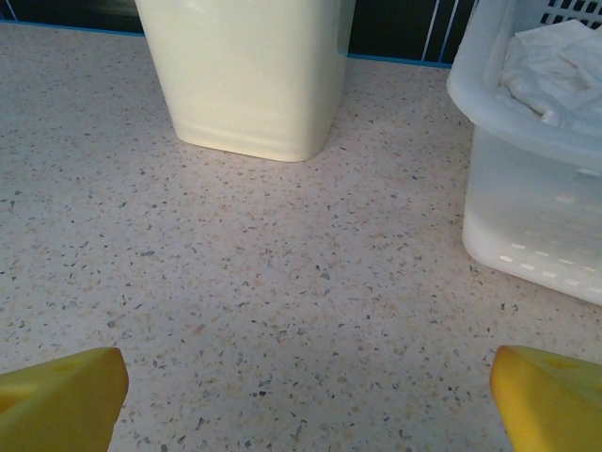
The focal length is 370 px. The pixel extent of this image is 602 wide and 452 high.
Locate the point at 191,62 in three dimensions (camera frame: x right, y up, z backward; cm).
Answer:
(-6.5, 9.8, -21.5)

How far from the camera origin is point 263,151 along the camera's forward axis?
0.841 feet

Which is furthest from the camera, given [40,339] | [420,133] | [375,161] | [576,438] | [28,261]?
[420,133]

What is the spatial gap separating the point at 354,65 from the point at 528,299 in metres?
0.280

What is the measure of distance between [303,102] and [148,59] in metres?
0.231

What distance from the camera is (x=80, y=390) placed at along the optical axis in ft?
0.253

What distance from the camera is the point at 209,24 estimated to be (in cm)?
19.4

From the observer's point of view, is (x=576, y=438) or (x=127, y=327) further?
(x=127, y=327)

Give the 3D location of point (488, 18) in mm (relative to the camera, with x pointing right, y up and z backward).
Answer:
(87, 99, -171)

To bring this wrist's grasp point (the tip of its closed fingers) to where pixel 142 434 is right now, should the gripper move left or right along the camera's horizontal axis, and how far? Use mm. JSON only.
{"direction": "left", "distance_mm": 66}

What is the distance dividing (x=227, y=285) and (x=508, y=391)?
141 millimetres

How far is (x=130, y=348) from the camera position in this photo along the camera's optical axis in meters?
0.171

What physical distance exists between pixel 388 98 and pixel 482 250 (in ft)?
0.625

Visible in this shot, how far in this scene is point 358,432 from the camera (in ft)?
0.494

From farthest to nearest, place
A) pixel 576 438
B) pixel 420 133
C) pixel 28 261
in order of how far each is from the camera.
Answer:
pixel 420 133
pixel 28 261
pixel 576 438

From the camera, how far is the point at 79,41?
1.295 feet

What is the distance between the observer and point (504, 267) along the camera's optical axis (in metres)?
0.192

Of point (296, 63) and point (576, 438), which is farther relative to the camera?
point (296, 63)

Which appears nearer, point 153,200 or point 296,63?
point 296,63

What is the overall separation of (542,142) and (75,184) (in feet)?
0.861

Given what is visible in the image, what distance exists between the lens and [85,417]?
0.079m

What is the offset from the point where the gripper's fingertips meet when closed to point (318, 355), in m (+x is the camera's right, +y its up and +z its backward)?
(0.006, -0.024, -0.079)

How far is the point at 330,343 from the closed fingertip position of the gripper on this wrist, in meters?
0.087

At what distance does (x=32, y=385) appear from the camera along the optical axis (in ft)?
0.234

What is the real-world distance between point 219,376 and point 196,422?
2.0 cm

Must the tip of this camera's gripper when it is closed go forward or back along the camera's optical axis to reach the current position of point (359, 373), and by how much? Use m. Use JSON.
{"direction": "forward", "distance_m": 0.074}

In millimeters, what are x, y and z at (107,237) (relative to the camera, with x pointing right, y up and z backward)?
(-115, -5, -215)
